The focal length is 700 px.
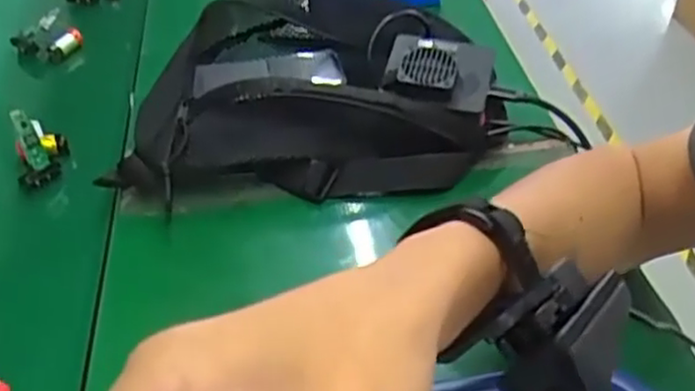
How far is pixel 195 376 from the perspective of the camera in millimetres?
172

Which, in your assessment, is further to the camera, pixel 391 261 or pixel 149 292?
pixel 149 292

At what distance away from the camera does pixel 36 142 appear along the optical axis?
524mm

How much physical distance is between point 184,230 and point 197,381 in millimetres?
331

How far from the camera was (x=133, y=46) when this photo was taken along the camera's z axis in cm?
69.0

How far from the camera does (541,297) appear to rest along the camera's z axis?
24.0 centimetres

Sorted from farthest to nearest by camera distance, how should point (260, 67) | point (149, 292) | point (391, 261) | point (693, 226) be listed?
point (260, 67), point (149, 292), point (693, 226), point (391, 261)

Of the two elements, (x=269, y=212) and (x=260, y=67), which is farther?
(x=260, y=67)

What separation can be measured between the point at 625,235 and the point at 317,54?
29.6cm

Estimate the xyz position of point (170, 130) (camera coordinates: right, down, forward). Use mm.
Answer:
(-123, -45, 489)

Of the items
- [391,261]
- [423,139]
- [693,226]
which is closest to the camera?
[391,261]

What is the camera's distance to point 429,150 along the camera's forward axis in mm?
497

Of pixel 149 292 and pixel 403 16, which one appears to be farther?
pixel 403 16

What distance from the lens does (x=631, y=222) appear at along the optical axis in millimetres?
350

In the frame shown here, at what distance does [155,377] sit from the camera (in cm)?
17.1

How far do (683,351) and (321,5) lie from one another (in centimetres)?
35.9

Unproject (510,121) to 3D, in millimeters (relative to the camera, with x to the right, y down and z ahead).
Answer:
(125, -56, 531)

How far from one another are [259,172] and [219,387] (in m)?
0.348

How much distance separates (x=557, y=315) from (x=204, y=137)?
1.070 ft

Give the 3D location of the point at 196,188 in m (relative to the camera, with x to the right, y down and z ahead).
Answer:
(-0.108, -0.005, 0.502)

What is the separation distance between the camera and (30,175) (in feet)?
1.712

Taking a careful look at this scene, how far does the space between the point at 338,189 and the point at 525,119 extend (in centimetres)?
15.5

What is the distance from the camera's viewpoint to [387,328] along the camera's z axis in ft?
0.622
